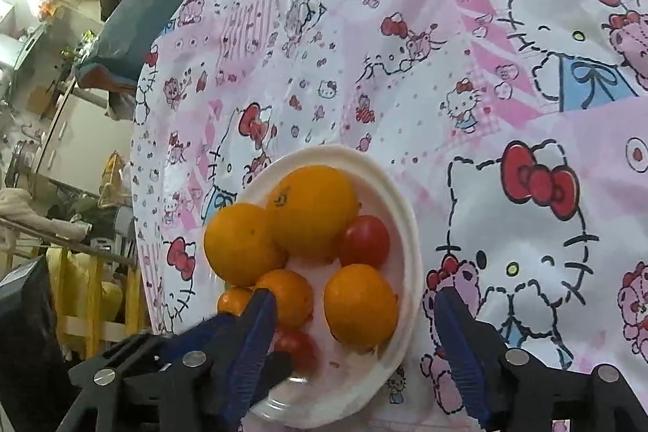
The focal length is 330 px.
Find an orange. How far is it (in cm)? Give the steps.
Position in the image: (313, 204)
Edge pixels: (289, 252), (332, 167)
Size in pixels = sqrt((332 - 289)^2 + (252 - 167)^2) = 95 px
True size: about 6.1 cm
Depth = focal length * true size / size in pixels = 330 * 6.1 / 95 = 21.2 cm
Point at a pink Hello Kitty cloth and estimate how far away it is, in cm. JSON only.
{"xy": [556, 45], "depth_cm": 15.6}
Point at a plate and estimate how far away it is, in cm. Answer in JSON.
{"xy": [346, 379], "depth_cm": 18.4}
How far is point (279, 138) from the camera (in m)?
0.280
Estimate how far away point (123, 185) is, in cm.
167.8
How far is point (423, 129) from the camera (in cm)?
20.2
